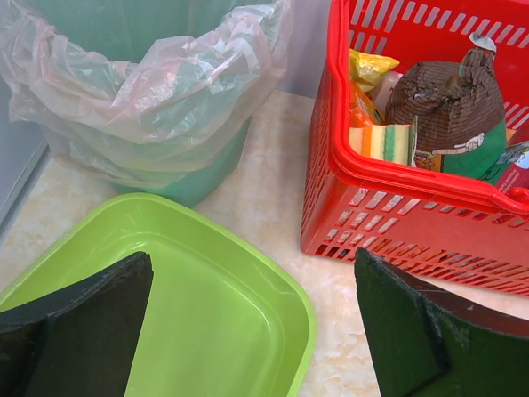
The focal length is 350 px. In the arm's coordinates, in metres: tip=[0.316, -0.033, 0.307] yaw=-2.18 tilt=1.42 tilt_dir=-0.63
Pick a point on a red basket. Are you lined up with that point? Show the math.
Red basket: pixel (446, 227)
Where the gripper would land if lowered straight down: (214, 360)
Error right in the image ≈ 0.205 m
Error up in the image ≈ 0.100 m
Image right, in the arm's axes = (cos(yaw), sin(yaw)) = (cos(-2.18), sin(-2.18)) = (-0.572, -0.820)
Image up, in the arm's axes = (-sin(yaw), cos(yaw)) = (0.820, -0.572)
Move = error right × image right + error up × image up = 0.205 × (-0.572, -0.820) + 0.100 × (0.820, -0.572) = (-0.035, -0.225) m
Target = tip + move = (0.316, -0.033) + (-0.035, -0.225) = (0.281, -0.258) m
Distance to move = √((-0.035)² + (-0.225)²) = 0.228 m
Lined up (within 0.02 m)? 0.228 ≥ 0.02, so no
